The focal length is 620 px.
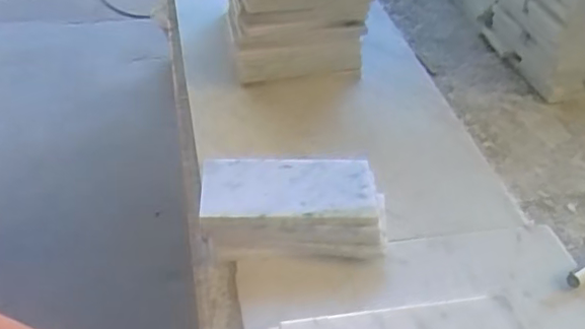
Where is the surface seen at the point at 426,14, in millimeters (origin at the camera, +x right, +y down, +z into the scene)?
(200, -223, 935)

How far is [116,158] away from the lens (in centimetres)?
165.0

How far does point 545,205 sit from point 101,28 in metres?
1.602

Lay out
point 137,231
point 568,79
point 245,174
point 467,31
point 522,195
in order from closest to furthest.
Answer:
point 245,174
point 522,195
point 568,79
point 467,31
point 137,231

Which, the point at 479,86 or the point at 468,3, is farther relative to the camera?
the point at 468,3

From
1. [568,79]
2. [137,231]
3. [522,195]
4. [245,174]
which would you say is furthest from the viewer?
[137,231]

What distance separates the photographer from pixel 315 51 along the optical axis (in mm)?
727

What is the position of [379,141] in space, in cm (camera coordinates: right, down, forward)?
(9.2, -2.4, 65.6)

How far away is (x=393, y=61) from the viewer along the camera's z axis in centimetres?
80.1

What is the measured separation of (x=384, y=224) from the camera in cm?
56.6

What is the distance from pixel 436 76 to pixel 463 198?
230mm

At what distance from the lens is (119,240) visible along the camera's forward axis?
1.558 meters

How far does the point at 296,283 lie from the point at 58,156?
1.268 meters

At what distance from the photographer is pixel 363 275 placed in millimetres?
528

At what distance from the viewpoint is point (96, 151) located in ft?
5.430

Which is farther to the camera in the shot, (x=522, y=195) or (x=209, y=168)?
(x=522, y=195)

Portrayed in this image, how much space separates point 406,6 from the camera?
0.940 meters

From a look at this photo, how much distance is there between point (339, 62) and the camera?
29.41 inches

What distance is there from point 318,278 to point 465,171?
0.213 metres

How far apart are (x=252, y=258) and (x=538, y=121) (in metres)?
0.407

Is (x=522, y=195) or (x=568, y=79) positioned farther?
(x=568, y=79)

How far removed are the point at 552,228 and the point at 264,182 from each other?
280 mm

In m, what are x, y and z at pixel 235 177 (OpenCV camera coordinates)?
(-0.050, 0.011, 0.546)
